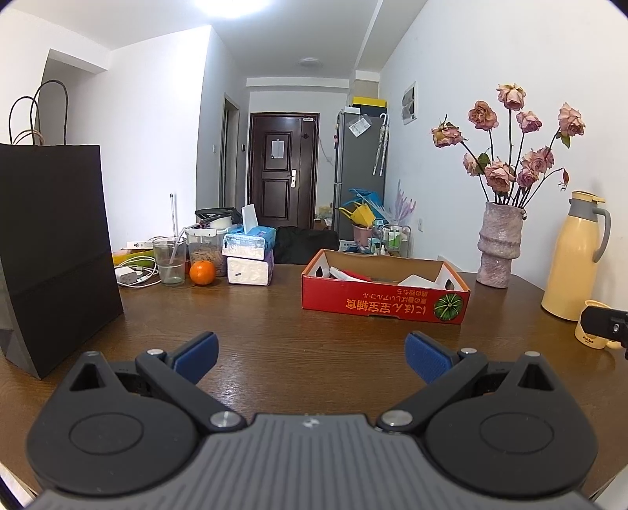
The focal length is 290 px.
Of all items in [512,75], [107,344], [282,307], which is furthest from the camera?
[512,75]

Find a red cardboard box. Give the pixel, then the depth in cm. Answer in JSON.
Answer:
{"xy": [385, 302], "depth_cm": 54.3}

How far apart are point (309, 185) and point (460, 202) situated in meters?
3.694

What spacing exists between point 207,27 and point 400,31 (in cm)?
201.7

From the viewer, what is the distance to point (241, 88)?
3966mm

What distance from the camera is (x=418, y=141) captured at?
2127 millimetres

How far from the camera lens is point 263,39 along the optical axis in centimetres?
276.7

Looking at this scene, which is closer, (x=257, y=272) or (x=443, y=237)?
(x=257, y=272)

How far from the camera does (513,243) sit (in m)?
0.687

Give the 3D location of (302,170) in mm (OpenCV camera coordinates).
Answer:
(-176, -1559, 4869)

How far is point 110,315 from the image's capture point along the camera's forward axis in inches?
17.84

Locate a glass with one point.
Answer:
(169, 260)

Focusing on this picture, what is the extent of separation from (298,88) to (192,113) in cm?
250.7

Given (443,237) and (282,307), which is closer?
(282,307)

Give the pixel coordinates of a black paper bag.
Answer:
(51,251)

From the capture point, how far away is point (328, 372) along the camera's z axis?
387 mm

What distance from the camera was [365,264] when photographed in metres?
0.764

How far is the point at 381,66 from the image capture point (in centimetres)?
310.8

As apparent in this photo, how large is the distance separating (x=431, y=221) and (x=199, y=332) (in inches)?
71.02

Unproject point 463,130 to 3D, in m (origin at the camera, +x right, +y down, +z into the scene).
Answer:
(0.850, -0.737, 1.376)
